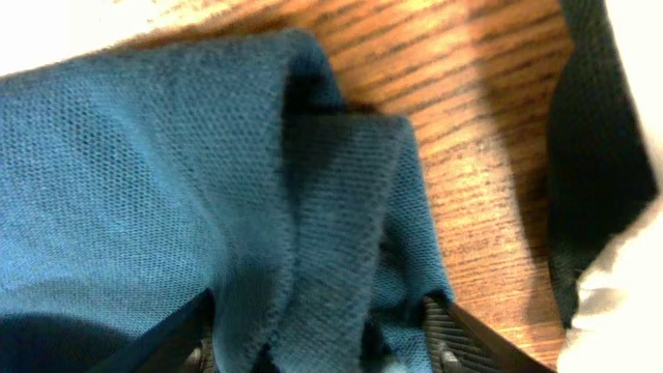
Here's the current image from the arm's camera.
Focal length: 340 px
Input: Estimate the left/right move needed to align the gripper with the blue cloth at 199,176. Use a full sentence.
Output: Laterally, the blue cloth at 199,176 lies away from the gripper tips by 2.3 centimeters left.
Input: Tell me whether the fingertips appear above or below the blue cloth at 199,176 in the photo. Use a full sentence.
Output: In the photo, the fingertips are below the blue cloth at 199,176.
